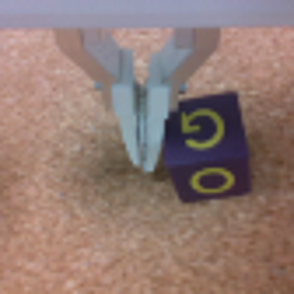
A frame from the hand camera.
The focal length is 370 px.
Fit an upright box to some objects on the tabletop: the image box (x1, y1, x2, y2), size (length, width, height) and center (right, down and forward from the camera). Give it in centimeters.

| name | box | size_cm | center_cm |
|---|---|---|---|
| purple cube | [164, 91, 252, 203] | [3.3, 3.2, 4.0] | [2.8, 0.3, 16.7] |

